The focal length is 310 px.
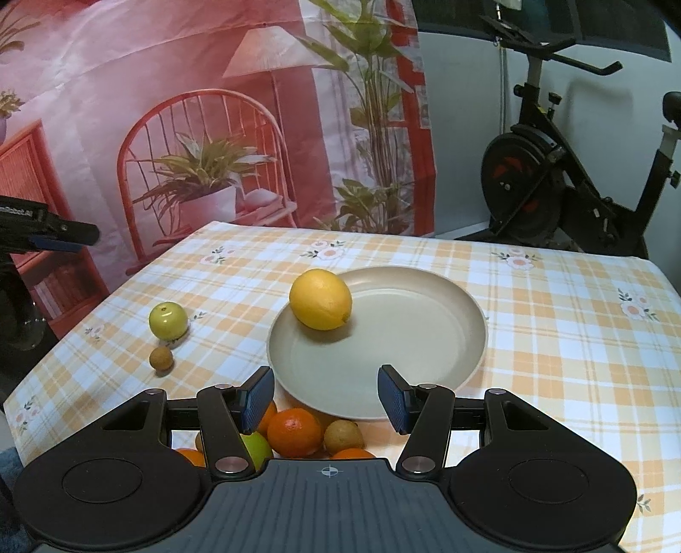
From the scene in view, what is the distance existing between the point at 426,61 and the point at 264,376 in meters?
1.43

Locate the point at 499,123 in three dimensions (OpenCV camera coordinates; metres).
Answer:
(0.858, -0.861, 1.226)

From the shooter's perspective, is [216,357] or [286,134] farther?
[286,134]

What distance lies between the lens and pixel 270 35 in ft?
1.81

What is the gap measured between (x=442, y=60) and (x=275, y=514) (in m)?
1.54

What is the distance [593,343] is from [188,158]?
0.79 metres

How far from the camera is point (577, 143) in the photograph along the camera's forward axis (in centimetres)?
90.6

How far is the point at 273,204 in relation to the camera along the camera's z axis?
0.78 metres

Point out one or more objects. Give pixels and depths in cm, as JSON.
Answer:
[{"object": "table", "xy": [553, 340], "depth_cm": 24.6}, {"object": "small brown fruit", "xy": [161, 357], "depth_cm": 30.2}, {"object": "green apple", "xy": [168, 320], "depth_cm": 33.2}, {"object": "yellow lemon", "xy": [320, 299], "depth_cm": 29.3}, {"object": "exercise bike", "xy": [525, 188], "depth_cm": 103.2}, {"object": "beige plate", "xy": [426, 340], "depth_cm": 28.0}]

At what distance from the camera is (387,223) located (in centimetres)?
96.8

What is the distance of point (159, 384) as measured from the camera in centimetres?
29.5

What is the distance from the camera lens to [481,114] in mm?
1190

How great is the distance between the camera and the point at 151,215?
641 mm

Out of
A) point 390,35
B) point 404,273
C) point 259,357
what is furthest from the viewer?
point 390,35

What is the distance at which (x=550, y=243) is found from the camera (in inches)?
42.89

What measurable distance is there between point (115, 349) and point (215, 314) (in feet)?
0.50

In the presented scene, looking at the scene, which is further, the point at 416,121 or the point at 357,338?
the point at 416,121

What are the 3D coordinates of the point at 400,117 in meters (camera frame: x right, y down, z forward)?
(0.224, -0.537, 0.818)
